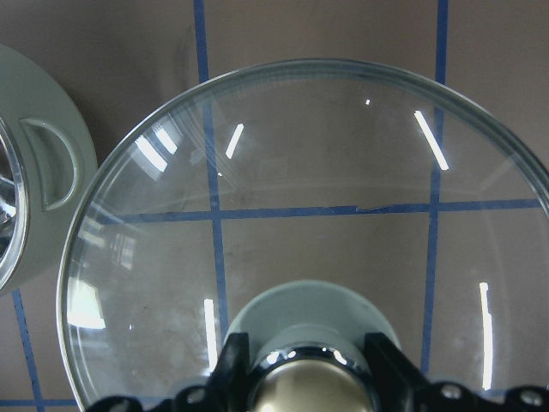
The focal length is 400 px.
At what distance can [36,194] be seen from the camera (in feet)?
0.977

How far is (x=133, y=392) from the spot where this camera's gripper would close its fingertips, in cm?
11.0

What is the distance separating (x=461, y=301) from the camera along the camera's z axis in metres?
0.447

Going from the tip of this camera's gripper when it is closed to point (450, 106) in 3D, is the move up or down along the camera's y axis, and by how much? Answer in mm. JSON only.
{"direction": "up", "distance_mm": 102}

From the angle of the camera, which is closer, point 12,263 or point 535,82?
point 12,263

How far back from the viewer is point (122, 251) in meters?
0.209

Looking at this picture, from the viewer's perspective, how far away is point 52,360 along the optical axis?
483mm

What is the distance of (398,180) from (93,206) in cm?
29.7

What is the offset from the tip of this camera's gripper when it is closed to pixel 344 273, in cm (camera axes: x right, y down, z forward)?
(6.1, 1.8, 28.4)

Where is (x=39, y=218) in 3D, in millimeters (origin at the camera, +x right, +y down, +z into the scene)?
(-186, 12, 306)

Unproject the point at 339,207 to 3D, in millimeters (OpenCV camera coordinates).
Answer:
(62, 4, 412)

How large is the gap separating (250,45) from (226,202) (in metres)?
0.157

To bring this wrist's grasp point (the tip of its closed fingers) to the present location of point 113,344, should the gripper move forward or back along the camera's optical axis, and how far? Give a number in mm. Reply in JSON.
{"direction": "forward", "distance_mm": 49}

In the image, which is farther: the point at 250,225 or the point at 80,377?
the point at 250,225

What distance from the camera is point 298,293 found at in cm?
15.1

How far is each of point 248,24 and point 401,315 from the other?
354mm

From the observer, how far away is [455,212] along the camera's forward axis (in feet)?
1.395

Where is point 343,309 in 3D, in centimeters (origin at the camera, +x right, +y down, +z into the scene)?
(2.4, 3.9, 14.7)

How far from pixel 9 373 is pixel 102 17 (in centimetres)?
44.0

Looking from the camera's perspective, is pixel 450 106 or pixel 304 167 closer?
pixel 450 106

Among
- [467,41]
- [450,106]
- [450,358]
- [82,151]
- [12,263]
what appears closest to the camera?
[450,106]

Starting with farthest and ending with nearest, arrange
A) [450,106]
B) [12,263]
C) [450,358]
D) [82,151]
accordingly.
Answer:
1. [450,358]
2. [82,151]
3. [12,263]
4. [450,106]

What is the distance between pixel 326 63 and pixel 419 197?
0.283 metres

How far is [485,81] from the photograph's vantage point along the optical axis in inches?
15.43

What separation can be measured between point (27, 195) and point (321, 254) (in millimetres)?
277

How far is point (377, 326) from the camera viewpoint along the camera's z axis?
0.475 feet

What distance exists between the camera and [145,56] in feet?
1.298
